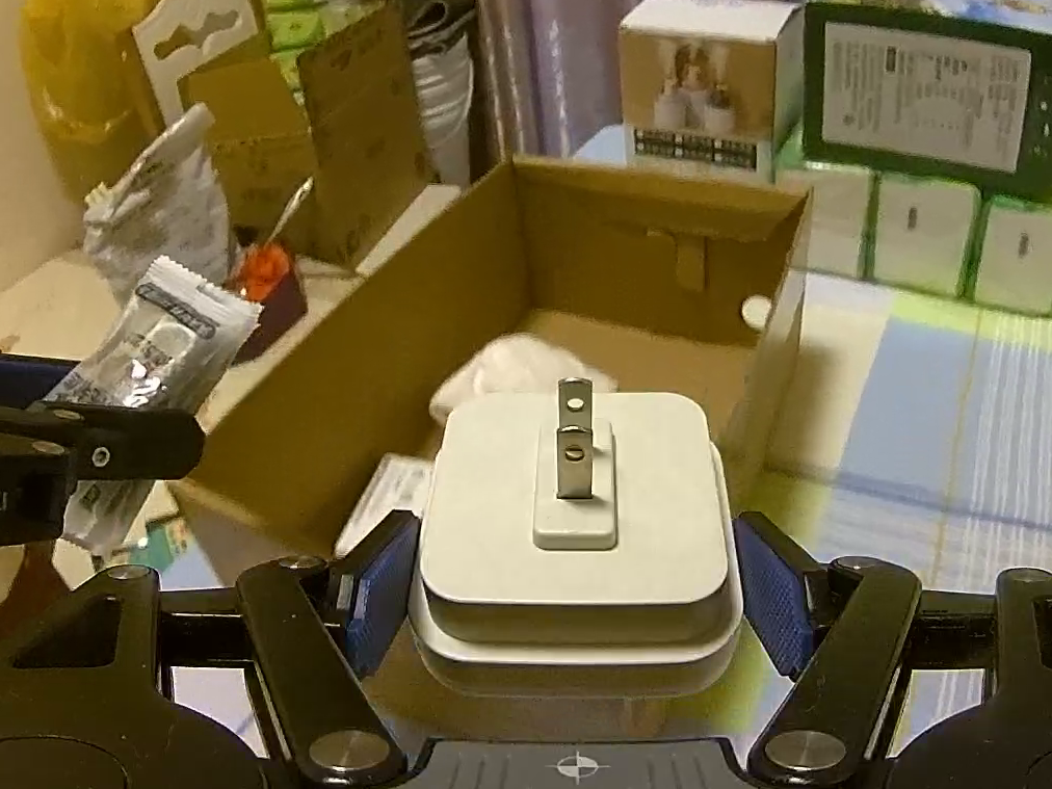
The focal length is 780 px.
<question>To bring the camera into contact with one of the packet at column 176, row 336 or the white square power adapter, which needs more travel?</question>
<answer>the packet</answer>
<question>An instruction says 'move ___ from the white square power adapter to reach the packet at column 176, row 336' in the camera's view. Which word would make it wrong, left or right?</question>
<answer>right</answer>
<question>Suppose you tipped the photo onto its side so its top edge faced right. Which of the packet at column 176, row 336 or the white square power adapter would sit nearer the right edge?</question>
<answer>the packet</answer>
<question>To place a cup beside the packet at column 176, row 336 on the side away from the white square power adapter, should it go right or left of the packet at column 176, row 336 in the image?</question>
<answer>left</answer>
